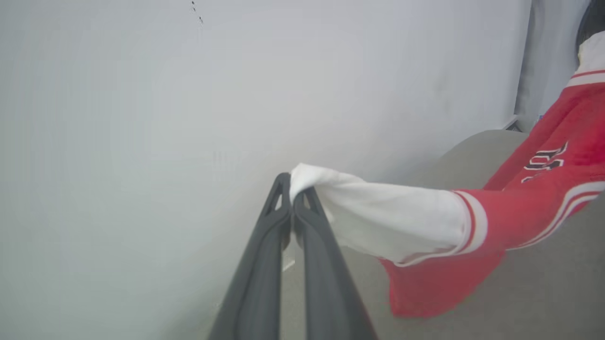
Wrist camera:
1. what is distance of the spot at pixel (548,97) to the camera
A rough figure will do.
35 in.
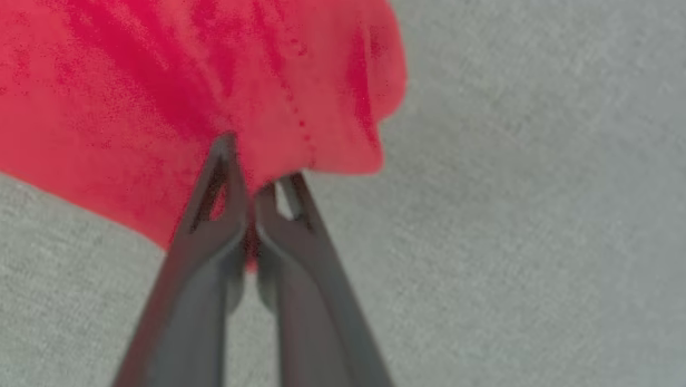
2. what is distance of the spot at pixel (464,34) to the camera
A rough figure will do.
8 in.
